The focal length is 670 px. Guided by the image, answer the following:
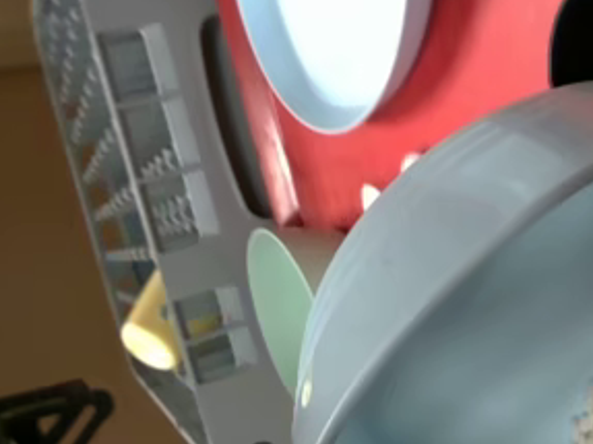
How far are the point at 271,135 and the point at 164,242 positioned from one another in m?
0.10

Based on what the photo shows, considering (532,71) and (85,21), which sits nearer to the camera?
(532,71)

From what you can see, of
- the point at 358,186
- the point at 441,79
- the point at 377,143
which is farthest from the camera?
the point at 358,186

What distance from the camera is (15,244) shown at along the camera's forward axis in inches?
40.77

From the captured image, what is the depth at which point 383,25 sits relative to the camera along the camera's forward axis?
297 millimetres

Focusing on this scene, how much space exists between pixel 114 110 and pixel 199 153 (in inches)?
2.49

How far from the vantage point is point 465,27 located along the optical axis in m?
0.26

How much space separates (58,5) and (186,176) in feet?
1.00

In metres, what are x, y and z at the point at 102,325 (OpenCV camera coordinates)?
(-0.308, 0.164, 1.062)

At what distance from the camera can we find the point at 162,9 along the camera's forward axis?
18.02 inches

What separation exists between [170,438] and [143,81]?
30.69 inches

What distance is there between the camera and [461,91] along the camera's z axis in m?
0.27

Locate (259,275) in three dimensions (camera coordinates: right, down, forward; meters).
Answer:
(-0.024, 0.035, 0.439)

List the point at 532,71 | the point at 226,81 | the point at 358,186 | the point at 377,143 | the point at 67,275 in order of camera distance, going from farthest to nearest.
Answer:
the point at 67,275, the point at 226,81, the point at 358,186, the point at 377,143, the point at 532,71

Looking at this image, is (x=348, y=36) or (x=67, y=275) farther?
(x=67, y=275)

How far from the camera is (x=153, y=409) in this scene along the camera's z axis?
107.5 centimetres

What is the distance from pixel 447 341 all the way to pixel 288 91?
0.28 meters

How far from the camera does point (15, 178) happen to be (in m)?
1.05

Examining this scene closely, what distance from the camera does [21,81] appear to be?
1.06 metres

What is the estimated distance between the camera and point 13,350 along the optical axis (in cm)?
101.8

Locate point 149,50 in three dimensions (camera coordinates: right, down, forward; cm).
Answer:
(-10.1, -11.8, 46.2)

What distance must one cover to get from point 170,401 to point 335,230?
1.155 feet

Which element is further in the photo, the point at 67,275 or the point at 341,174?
the point at 67,275
